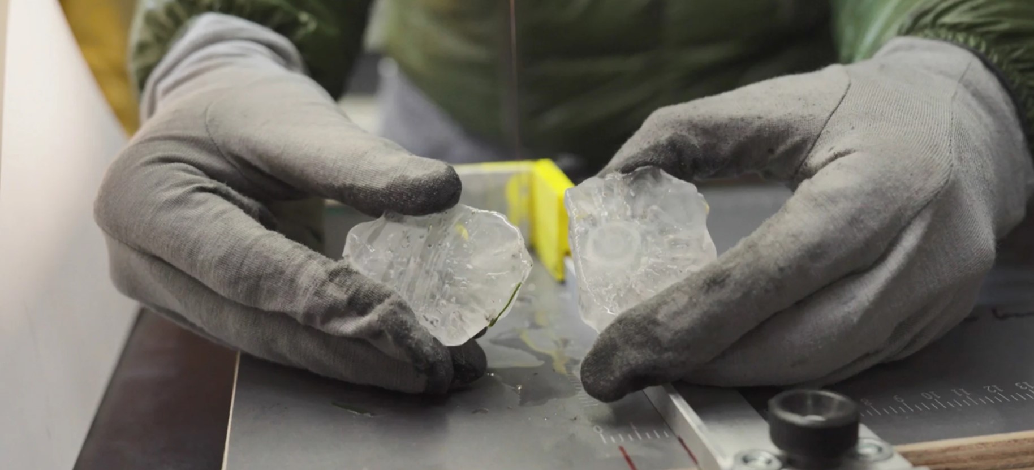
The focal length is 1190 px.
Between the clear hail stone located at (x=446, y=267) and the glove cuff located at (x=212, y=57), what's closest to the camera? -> The clear hail stone
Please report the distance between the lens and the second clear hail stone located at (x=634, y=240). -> 464 millimetres
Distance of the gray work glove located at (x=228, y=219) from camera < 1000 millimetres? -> Yes
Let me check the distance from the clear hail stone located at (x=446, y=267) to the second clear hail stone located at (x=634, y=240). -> 74 millimetres
